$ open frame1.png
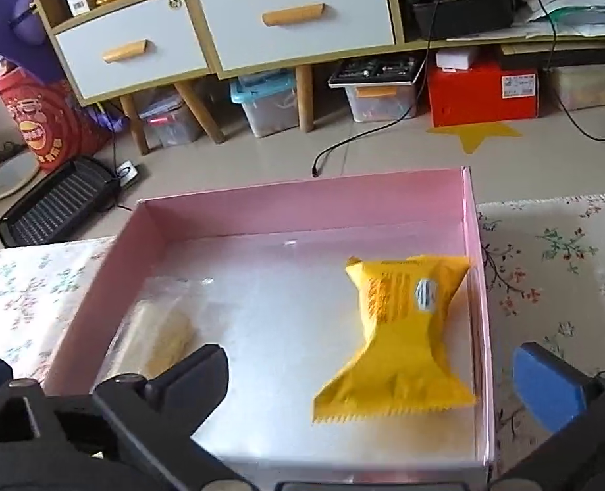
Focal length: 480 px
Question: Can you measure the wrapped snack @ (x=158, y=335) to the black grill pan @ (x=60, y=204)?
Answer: 39.9 in

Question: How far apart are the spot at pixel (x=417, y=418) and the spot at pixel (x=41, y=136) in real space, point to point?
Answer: 53.2 in

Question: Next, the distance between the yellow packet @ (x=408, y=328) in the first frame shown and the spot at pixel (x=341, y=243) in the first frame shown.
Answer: 5.2 in

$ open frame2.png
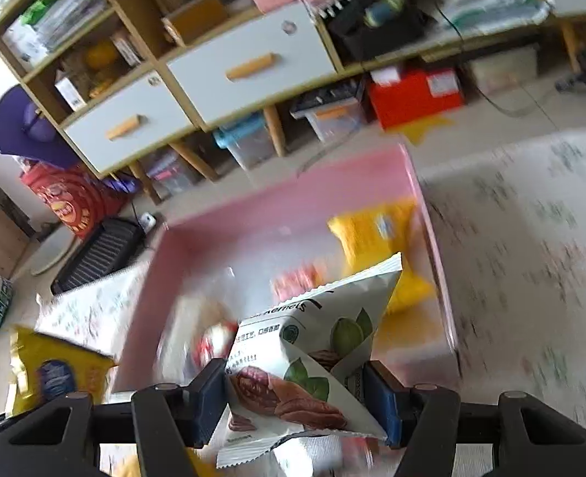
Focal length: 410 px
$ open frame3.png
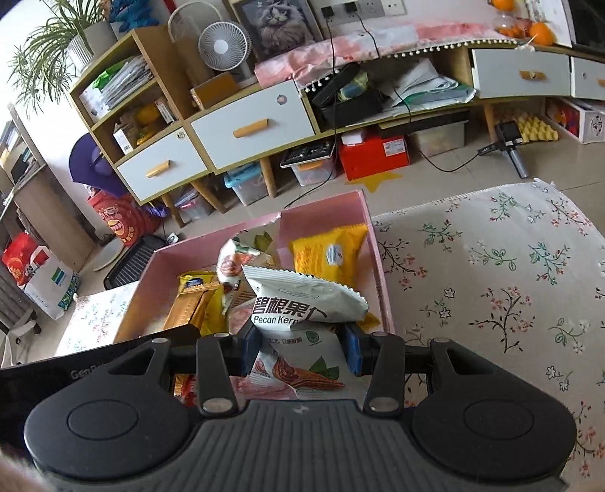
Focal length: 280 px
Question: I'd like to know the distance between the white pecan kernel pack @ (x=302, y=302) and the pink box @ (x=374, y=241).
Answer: 3.8 in

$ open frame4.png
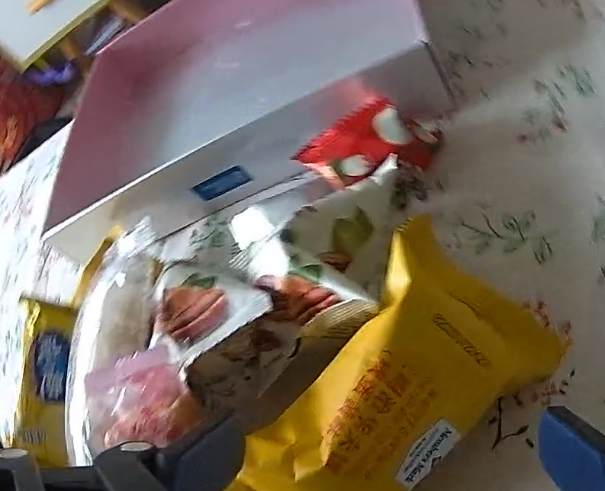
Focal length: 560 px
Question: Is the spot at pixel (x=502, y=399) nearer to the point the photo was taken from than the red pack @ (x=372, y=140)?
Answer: yes

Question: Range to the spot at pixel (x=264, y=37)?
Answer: 15.2 in

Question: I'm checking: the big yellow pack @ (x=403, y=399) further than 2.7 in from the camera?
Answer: yes

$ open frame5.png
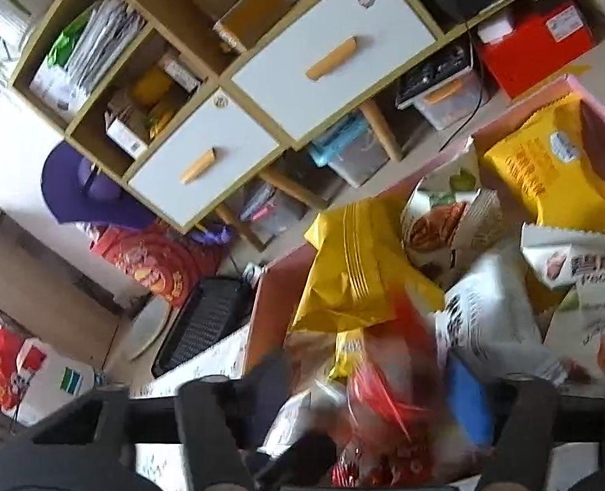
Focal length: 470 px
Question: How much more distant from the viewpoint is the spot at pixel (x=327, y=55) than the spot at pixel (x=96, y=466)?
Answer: 31.3 in

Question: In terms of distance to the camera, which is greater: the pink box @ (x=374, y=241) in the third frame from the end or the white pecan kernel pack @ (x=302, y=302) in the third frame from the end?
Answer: the pink box

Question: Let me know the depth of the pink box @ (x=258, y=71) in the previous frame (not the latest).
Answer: 14.4 in

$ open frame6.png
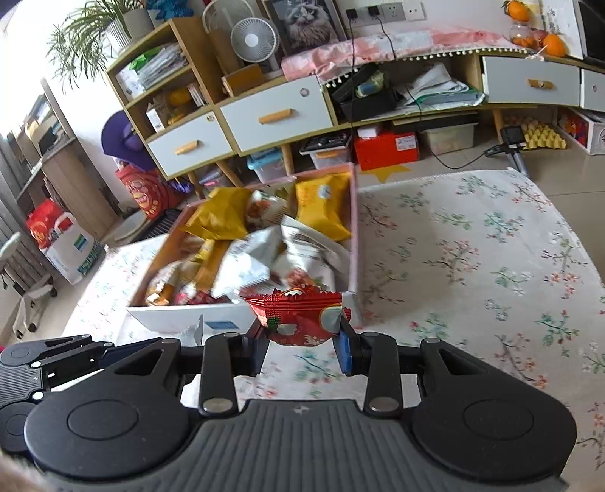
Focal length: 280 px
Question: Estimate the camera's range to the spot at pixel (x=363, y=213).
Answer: 12.6 in

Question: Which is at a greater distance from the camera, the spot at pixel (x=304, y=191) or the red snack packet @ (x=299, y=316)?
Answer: the spot at pixel (x=304, y=191)

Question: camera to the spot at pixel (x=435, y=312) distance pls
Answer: 8.0 in

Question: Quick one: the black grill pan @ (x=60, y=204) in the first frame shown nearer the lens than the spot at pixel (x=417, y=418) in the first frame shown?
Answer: no

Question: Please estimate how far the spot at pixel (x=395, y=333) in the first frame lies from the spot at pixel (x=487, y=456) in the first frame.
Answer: 2.8 in

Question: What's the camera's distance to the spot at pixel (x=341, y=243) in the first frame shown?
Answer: 13.4 in

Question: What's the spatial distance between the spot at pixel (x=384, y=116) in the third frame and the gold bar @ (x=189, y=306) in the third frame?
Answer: 30.8 in

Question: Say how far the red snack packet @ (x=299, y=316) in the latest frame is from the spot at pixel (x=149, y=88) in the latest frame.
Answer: 44.4 in

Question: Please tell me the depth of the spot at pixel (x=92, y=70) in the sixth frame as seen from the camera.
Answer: 32.2 in

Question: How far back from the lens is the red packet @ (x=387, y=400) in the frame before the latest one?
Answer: 7.6 in

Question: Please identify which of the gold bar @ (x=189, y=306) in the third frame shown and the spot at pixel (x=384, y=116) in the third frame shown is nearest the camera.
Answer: the gold bar @ (x=189, y=306) in the third frame shown

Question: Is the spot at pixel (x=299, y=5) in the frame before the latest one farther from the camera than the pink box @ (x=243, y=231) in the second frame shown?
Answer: yes

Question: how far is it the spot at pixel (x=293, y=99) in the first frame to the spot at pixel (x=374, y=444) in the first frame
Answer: 37.2 in

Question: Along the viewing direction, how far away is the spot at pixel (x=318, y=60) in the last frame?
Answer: 29.2 in

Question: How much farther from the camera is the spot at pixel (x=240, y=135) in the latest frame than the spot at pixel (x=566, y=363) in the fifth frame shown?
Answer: 32.0 in

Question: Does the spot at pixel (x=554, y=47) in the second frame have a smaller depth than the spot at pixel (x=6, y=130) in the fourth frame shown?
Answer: yes

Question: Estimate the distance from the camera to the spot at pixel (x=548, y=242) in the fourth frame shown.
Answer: 8.1 in

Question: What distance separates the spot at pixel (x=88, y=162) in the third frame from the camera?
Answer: 35.5 in

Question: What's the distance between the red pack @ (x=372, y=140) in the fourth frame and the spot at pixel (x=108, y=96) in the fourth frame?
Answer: 11.3 in

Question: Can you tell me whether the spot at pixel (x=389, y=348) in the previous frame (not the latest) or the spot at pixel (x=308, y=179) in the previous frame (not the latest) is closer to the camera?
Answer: the spot at pixel (x=389, y=348) in the previous frame (not the latest)

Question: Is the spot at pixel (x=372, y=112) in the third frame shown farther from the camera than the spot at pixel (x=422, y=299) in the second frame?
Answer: yes

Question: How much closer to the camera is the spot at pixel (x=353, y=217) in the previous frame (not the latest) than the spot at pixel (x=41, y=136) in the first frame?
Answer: 38.9 in

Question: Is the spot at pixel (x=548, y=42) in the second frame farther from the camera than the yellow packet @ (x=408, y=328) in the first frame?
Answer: yes

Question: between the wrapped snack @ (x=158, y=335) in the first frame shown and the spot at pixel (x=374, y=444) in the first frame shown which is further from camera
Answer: the wrapped snack @ (x=158, y=335) in the first frame shown

